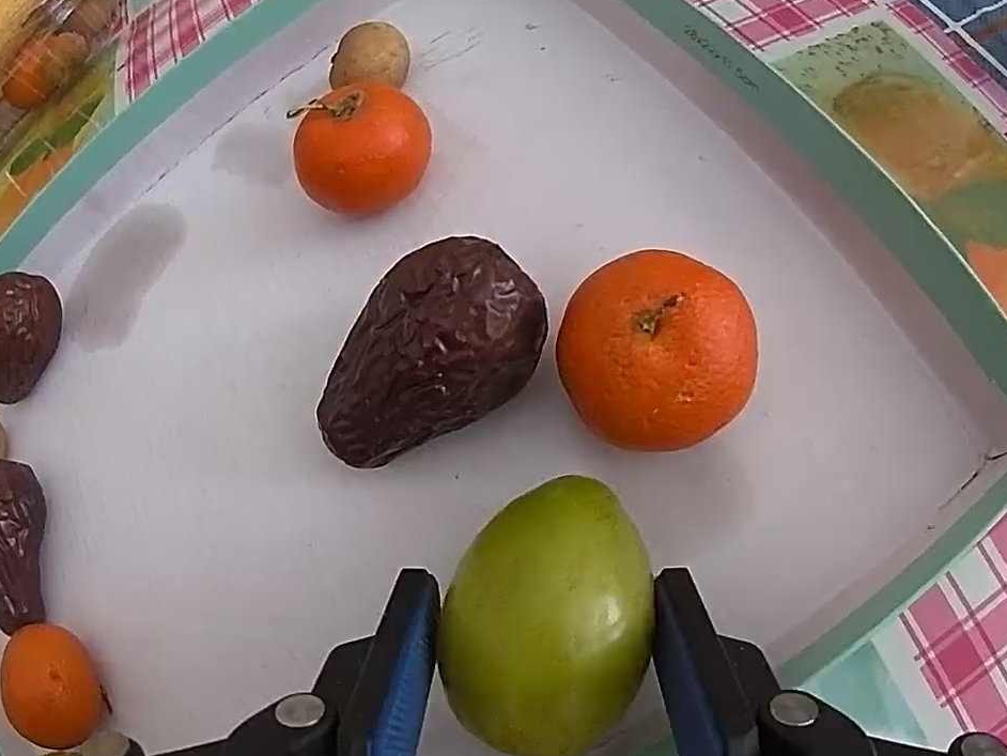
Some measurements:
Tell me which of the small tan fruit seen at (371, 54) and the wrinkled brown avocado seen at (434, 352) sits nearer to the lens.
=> wrinkled brown avocado
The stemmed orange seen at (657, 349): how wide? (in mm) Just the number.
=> 37
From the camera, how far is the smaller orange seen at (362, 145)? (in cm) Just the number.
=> 14.1
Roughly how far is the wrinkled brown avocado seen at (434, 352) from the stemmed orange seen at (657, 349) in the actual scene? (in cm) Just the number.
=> 4.1
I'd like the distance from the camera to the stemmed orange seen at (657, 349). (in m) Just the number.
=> 0.111
